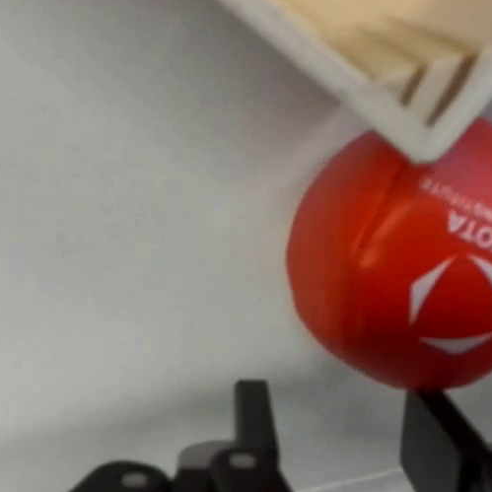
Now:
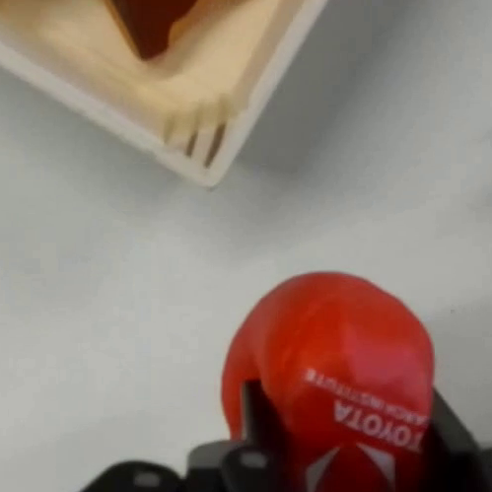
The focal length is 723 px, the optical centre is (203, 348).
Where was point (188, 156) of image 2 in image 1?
[404, 104]
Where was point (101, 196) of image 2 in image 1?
[185, 152]
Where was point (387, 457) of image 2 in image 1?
moved
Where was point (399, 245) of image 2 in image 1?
out of view
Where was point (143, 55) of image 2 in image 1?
out of view
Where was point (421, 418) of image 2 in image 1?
on the gripper
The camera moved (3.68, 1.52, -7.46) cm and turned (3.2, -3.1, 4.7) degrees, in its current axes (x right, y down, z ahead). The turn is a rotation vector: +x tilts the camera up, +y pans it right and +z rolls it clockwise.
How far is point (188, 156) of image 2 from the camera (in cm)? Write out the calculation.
In image 1: (404, 104)
Lens distortion: small
Without the rotation = (404, 104) rotated by (-3.2, 3.1, -4.7) degrees = (424, 128)
Parallax in x = 424 - 188 = 236 px
Pixels from centre = 424 - 203 = 221 px
Depth = (focal length * move right - pixels from centre * move ahead) / parallax = (723 * 3.68 - 221 * (-7.46)) / 236 = (2660.64 - (-1648.66)) / 236 = 4309.3 / 236 = 18.3 cm
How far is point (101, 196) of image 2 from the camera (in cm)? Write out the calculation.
In image 1: (185, 152)
Lens distortion: small
Without the rotation = (185, 152) rotated by (-3.2, 3.1, -4.7) degrees = (210, 195)
Parallax in x = 210 - 101 = 109 px
Pixels from centre = 210 - 203 = 7 px
Depth = (focal length * move right - pixels from centre * move ahead) / parallax = (723 * 3.68 - 7 * (-7.46)) / 109 = (2660.64 - (-52.22)) / 109 = 2712.86 / 109 = 24.9 cm
